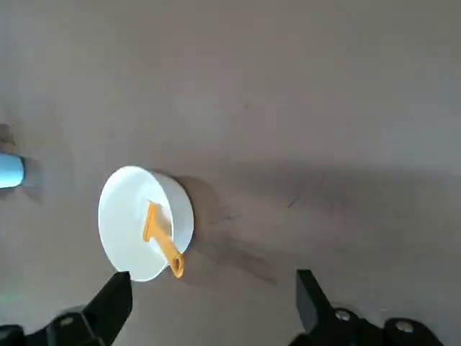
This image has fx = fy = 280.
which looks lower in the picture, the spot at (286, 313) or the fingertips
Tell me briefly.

In the picture, the spot at (286, 313) appears lower than the fingertips.

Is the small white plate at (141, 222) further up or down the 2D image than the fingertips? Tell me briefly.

The small white plate at (141, 222) is further up in the 2D image.

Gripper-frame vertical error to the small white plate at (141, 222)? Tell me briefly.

Go 2.3 cm down.

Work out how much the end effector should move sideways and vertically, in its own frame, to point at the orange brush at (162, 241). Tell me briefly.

The gripper should go 6.0 cm left and 2.5 cm down.

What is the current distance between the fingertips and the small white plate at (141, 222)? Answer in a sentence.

From the fingertips, the distance to the small white plate at (141, 222) comes to 20.1 cm.

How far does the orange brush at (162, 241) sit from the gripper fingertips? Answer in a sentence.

From the end effector fingertips to the orange brush at (162, 241) it is 13.2 cm.

